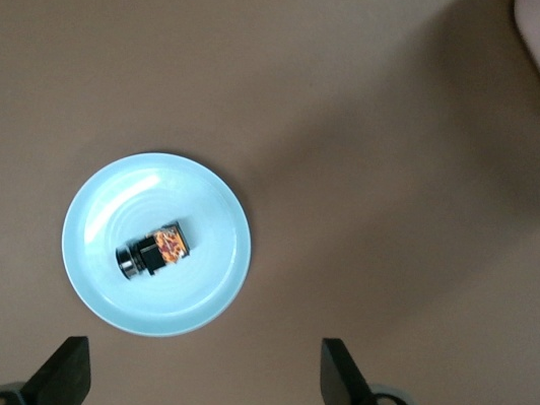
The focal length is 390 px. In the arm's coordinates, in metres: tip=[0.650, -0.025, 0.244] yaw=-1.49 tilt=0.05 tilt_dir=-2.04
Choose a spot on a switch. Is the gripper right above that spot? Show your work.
Switch: at (156, 251)
Spot straight below the gripper: (209, 243)
Error right in the image ≈ -0.050 m
Error up in the image ≈ -0.001 m
Image right, in the arm's axes = (cos(yaw), sin(yaw)) = (cos(-1.49), sin(-1.49)) = (0.081, -0.997)
Image up, in the arm's axes = (-sin(yaw), cos(yaw)) = (0.997, 0.081)
Move = error right × image right + error up × image up = -0.050 × (0.081, -0.997) + (-0.001) × (0.997, 0.081) = (-0.005, 0.050) m
New position = tip + move = (0.650, -0.025) + (-0.005, 0.050) = (0.645, 0.025) m
Distance to move = √((-0.005)² + 0.050²) = 0.050 m
Lined up (within 0.02 m)? 0.050 ≥ 0.02, so no
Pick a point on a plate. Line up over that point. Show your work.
Plate: at (156, 302)
Spot straight below the gripper: (209, 243)
Error right in the image ≈ -0.057 m
Error up in the image ≈ -0.063 m
Image right, in the arm's axes = (cos(yaw), sin(yaw)) = (cos(-1.49), sin(-1.49)) = (0.081, -0.997)
Image up, in the arm's axes = (-sin(yaw), cos(yaw)) = (0.997, 0.081)
Move = error right × image right + error up × image up = -0.057 × (0.081, -0.997) + (-0.063) × (0.997, 0.081) = (-0.067, 0.052) m
New position = tip + move = (0.650, -0.025) + (-0.067, 0.052) = (0.583, 0.027) m
Distance to move = √((-0.067)² + 0.052²) = 0.085 m
Lined up before the move (within 0.02 m)? 0.085 ≥ 0.02, so no
